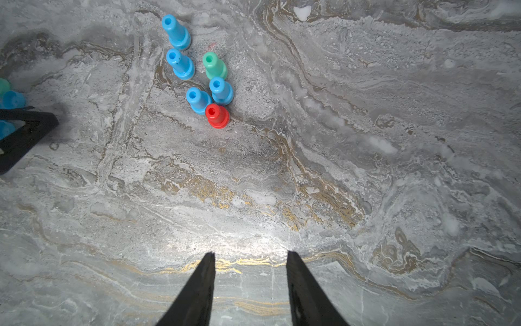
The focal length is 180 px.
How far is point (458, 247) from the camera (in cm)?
20.9
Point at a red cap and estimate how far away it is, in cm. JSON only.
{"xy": [218, 114], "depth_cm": 20.0}
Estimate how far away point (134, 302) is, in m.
0.239
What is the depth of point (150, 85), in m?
0.243
